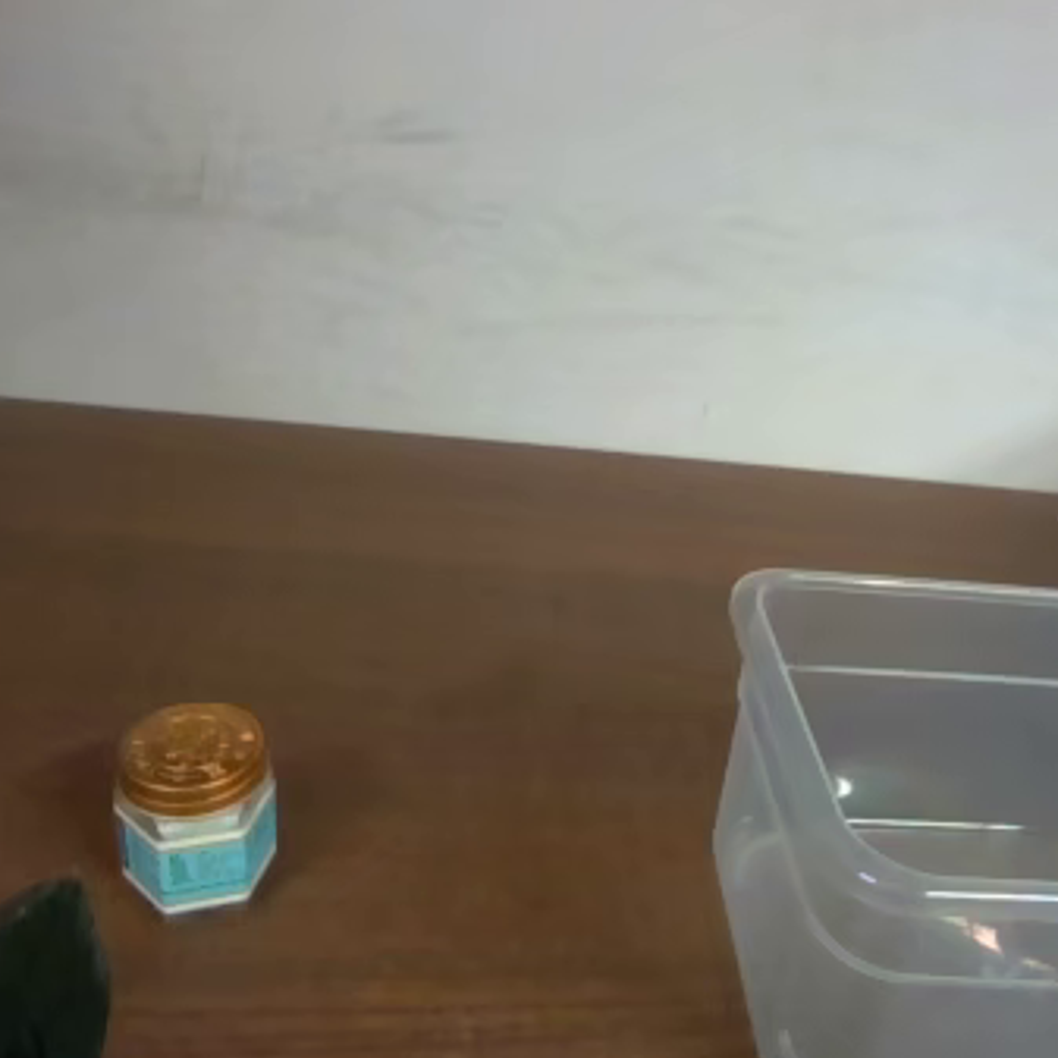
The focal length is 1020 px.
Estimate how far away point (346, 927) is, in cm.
30.0
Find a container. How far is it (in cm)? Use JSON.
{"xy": [1003, 739], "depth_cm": 35.0}
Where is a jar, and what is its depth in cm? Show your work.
Pixel: (196, 783)
Endpoints: (194, 704), (194, 908)
Size in the image = 908 - 704 = 204 px
True size: about 5.8 cm
Distance = focal length * true size / size in the image = 1020 * 5.8 / 204 = 29.0 cm
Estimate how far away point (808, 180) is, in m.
0.573
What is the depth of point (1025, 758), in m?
0.354
